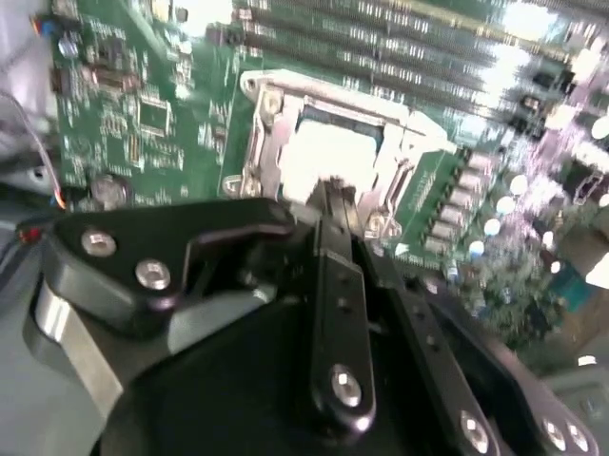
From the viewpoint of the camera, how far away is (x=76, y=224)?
73mm

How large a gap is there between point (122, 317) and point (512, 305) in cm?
23.5

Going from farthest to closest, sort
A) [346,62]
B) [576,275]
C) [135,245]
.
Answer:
1. [576,275]
2. [346,62]
3. [135,245]

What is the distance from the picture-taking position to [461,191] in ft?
0.622

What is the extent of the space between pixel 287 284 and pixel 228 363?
0.046m

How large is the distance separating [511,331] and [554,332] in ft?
0.123

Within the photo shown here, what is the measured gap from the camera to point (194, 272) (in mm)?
95

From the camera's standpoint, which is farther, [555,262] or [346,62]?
[555,262]

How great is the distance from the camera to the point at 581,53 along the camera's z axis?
0.156m

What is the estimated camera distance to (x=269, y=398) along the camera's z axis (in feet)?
0.206

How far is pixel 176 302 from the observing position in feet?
0.230

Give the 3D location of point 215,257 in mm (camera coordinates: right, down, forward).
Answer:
(-23, 8, 98)

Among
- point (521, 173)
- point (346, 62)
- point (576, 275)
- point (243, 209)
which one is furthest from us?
point (576, 275)

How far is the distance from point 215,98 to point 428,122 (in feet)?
0.339

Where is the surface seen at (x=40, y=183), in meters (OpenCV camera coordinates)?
(-0.166, -0.027, 0.235)

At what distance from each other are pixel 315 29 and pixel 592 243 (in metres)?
0.170

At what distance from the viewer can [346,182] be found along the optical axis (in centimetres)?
19.2

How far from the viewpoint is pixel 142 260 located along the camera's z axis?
73mm

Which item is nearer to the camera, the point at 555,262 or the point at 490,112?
the point at 490,112

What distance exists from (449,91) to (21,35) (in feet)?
0.700

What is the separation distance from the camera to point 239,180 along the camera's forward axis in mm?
204

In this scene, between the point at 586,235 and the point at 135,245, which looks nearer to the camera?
the point at 135,245

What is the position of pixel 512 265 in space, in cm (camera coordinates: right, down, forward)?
(12.2, 2.3, 21.8)
